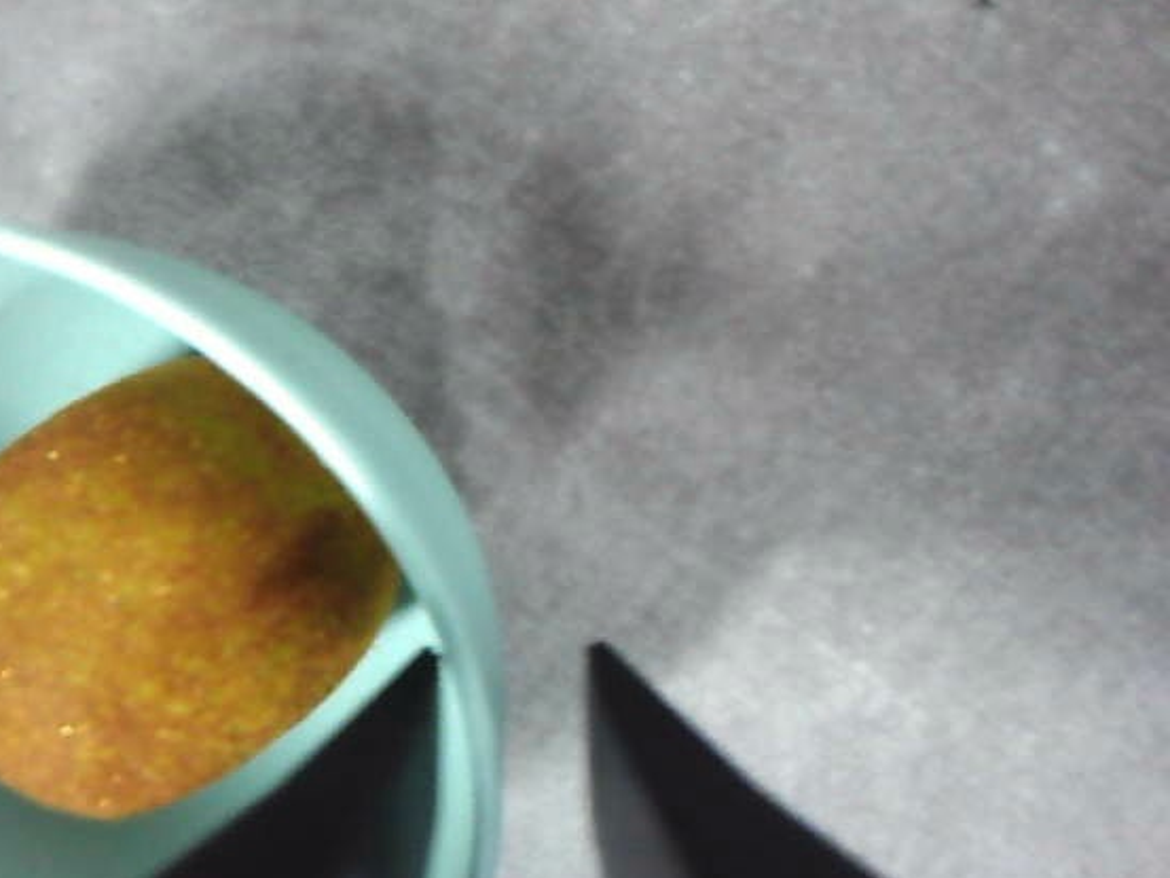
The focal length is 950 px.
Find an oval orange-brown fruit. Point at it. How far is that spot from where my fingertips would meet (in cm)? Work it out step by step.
Where the fingertips would meet: at (517, 677), depth ≈ 12.3 cm
Oval orange-brown fruit: at (132, 587), depth ≈ 11.4 cm
Forward = object depth - fingertip depth = 11.4 - 12.3 = -0.9 cm
Right of the fingertips ≈ -4.6 cm
Down from the fingertips ≈ -1.3 cm
Straight-line distance = sqrt(forward^2 + right^2 + down^2) = sqrt((-0.9)^2 + (-4.6)^2 + (-1.3)^2) = 4.9 cm
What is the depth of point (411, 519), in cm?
9.6
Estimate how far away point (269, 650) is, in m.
0.118
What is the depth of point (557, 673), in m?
0.159
